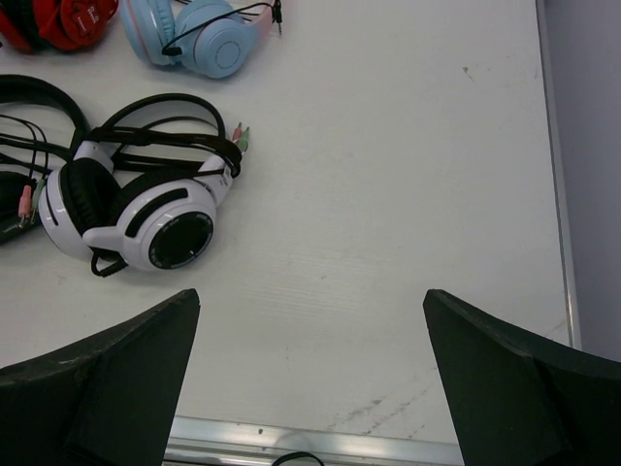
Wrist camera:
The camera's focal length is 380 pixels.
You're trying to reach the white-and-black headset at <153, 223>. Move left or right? Pretty sure it's left.
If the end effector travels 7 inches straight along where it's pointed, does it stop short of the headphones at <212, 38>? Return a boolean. True
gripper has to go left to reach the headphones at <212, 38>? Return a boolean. True
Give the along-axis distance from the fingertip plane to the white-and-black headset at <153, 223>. Around 0.138 metres forward.
